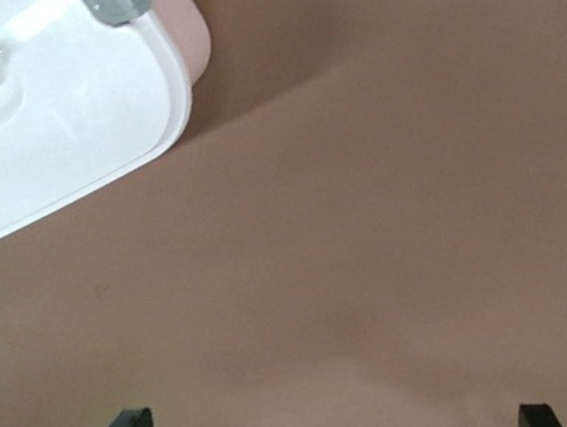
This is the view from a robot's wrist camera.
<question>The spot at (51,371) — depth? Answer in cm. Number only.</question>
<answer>83.6</answer>
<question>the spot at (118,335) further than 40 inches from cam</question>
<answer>no</answer>
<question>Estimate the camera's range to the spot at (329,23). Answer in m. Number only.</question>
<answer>0.534</answer>
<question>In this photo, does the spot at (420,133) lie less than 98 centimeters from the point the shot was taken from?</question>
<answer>yes</answer>
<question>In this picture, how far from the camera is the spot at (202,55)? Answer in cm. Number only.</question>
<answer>53.4</answer>
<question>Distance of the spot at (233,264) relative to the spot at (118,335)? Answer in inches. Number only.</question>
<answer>7.4</answer>
